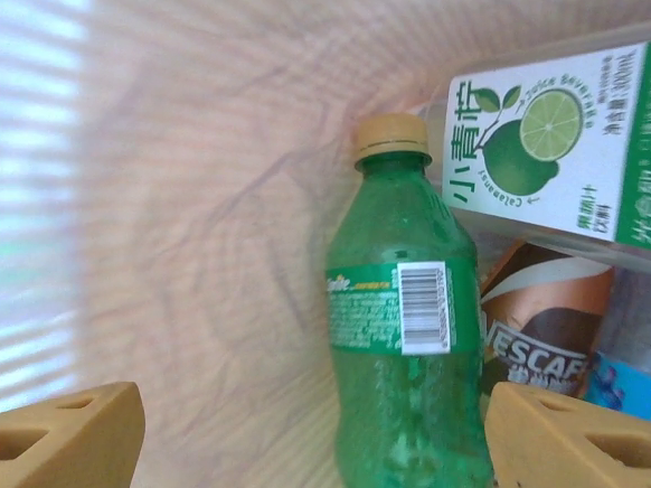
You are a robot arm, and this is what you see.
Input: Where in the image can you see a lime-labelled bottle?
Output: [549, 146]
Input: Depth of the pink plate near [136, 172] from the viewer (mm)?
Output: Not in frame.
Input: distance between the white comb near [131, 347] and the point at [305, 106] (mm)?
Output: White comb not found.
